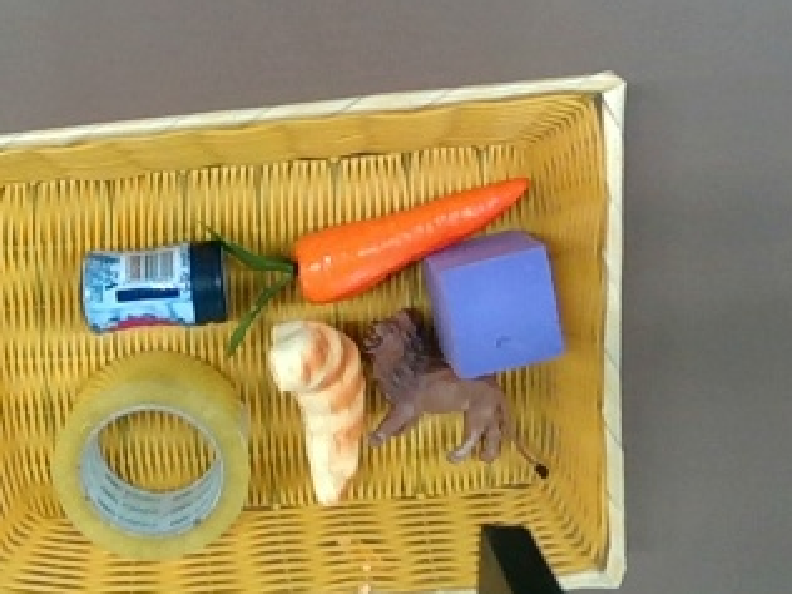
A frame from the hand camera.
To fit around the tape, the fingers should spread 107 millimetres.
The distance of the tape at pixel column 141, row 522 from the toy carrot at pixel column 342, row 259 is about 194 millimetres.
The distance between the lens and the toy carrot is 537 millimetres.
